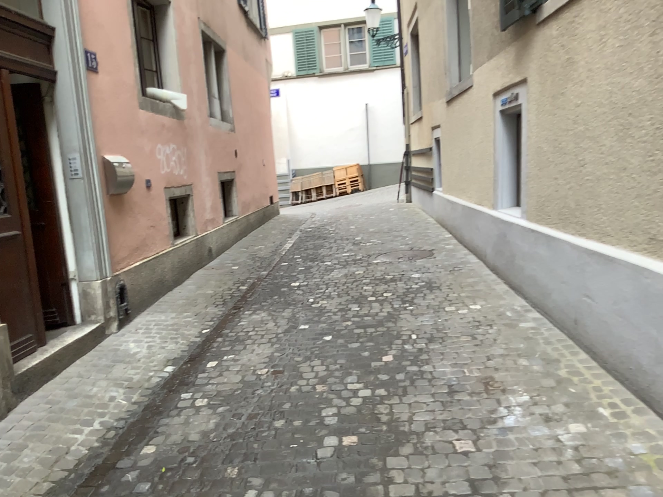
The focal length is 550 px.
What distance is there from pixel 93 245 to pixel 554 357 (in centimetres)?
356

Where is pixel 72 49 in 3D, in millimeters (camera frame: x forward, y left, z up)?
(4246, 1961, 1546)

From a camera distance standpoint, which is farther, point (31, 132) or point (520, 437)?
point (31, 132)

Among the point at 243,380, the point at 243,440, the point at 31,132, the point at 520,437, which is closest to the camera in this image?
the point at 520,437

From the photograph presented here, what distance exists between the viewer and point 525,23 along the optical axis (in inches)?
169

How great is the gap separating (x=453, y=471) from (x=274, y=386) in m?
1.40

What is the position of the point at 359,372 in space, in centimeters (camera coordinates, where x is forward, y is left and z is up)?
(358, -22, -81)

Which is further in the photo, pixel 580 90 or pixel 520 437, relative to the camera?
pixel 580 90

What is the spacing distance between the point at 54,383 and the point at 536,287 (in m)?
3.60

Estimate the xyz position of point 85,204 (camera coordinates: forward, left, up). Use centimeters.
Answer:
(442, 194, 36)

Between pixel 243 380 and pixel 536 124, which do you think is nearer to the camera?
pixel 243 380

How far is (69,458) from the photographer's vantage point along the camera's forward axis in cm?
280

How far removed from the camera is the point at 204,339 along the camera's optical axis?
4562 mm

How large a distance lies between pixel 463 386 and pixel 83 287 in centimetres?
310

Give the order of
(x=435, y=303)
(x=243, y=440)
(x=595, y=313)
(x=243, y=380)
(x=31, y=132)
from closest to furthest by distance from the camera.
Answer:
(x=243, y=440)
(x=595, y=313)
(x=243, y=380)
(x=31, y=132)
(x=435, y=303)

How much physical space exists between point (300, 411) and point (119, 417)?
1.08 m

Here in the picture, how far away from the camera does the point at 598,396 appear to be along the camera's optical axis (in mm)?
3010

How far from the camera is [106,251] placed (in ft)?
14.8

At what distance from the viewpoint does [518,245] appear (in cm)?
474

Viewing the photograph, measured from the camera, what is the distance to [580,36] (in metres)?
3.40

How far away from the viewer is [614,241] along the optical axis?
307 centimetres

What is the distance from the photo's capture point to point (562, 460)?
2439 millimetres

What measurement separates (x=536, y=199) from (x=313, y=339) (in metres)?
2.09
